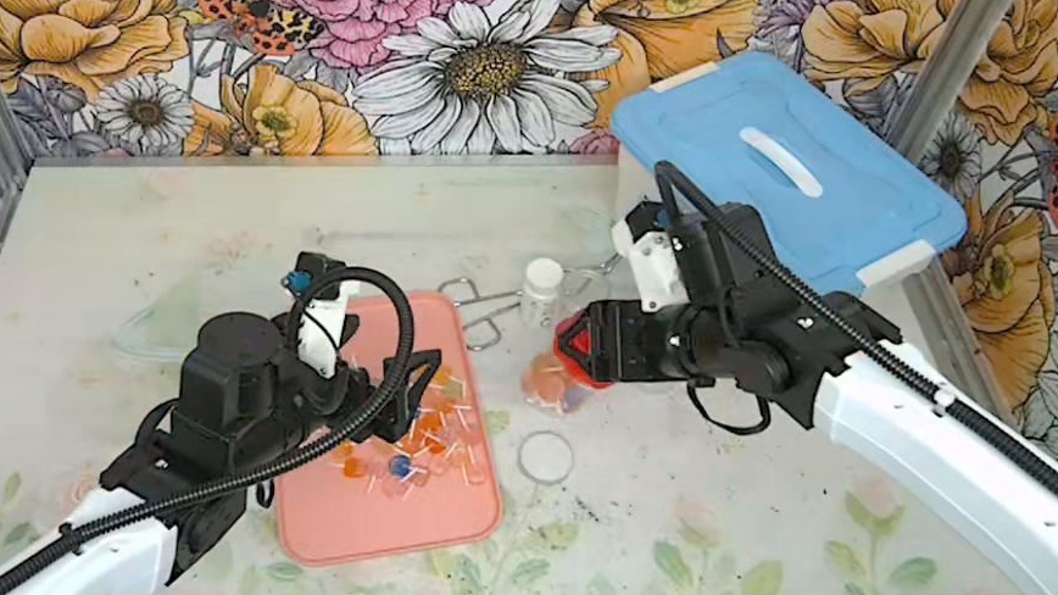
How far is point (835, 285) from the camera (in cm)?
89.2
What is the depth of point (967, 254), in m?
1.132
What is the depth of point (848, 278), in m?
0.893
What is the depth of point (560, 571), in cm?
89.2
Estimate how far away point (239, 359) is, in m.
0.620
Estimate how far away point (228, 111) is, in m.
1.227
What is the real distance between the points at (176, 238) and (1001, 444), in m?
0.913
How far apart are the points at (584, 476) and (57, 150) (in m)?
0.821
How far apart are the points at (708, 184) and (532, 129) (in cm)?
32.9
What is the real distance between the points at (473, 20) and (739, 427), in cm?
62.6
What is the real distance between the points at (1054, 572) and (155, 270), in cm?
93.8
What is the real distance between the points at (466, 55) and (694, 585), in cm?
65.8
